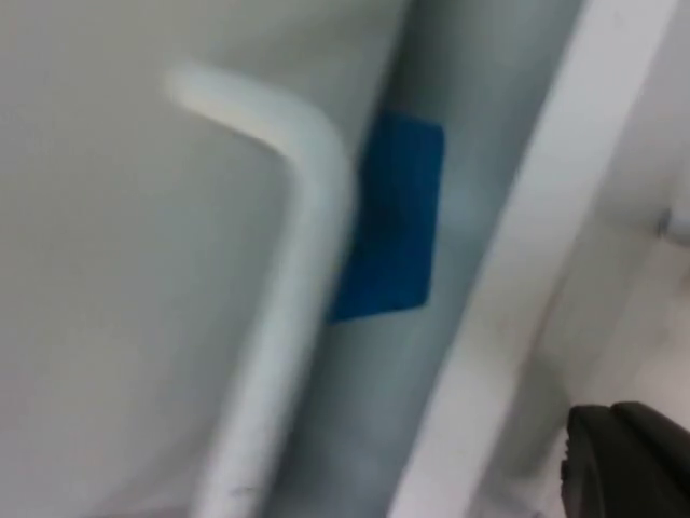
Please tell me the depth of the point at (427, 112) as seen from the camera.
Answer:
18.0 centimetres
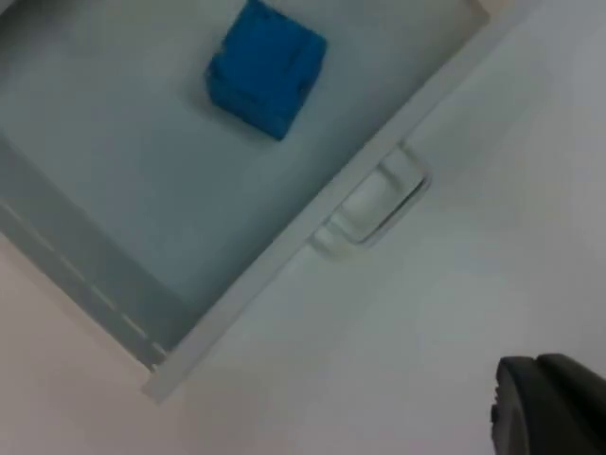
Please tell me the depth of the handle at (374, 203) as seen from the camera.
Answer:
35.9 centimetres
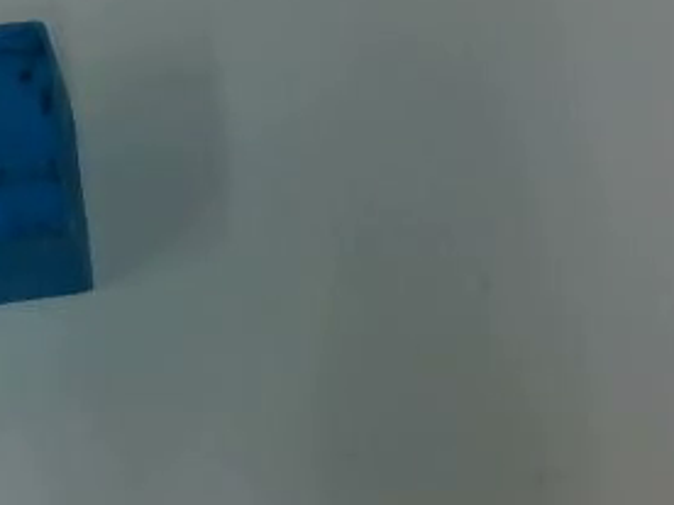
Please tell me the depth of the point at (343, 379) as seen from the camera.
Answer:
35.9 centimetres
